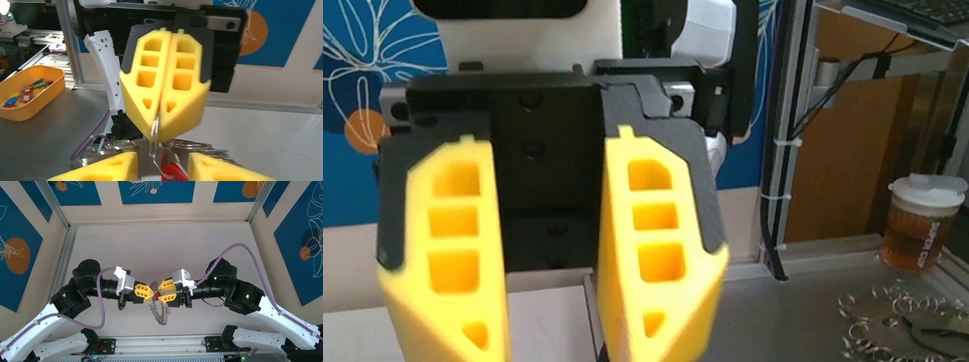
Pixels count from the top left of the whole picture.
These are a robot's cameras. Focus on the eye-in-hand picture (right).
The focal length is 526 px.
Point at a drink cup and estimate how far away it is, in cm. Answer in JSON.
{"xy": [923, 222], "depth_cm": 74.8}
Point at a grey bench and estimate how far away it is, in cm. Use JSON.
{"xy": [795, 329], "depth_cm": 69.9}
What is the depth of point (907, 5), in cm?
55.6
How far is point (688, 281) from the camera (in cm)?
11.4
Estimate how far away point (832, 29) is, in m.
0.67
